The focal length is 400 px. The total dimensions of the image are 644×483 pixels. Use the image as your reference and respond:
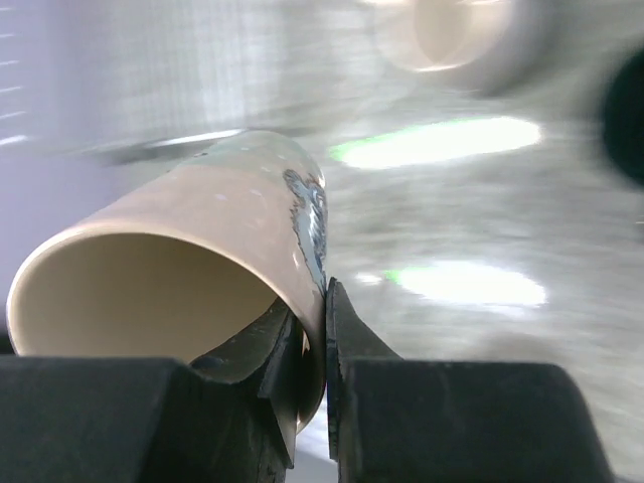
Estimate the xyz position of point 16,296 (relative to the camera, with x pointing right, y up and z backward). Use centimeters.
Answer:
(-8.5, -1.5, -10.6)

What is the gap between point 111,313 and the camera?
0.14m

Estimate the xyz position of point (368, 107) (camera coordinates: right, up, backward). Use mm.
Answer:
(42, 141, -420)

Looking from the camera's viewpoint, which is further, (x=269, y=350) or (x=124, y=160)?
(x=124, y=160)

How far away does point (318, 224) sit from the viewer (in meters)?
0.15

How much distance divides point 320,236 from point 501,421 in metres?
0.12

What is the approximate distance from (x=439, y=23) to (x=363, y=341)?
0.36m

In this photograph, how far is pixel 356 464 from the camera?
3.0 cm

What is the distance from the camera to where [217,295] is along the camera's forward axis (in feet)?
0.60

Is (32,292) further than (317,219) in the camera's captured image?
No

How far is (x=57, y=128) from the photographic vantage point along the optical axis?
73.1 cm

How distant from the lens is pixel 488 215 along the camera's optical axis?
360 mm

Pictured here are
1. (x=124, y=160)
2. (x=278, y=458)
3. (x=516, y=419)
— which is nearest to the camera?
(x=516, y=419)

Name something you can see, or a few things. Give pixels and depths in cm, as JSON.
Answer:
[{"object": "beige cup", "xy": [191, 221], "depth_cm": 10.0}]

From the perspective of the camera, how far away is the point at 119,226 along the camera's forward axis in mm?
95

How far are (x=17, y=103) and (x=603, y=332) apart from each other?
90.9 cm

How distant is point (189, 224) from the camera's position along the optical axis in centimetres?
9.8

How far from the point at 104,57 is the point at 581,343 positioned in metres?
0.92
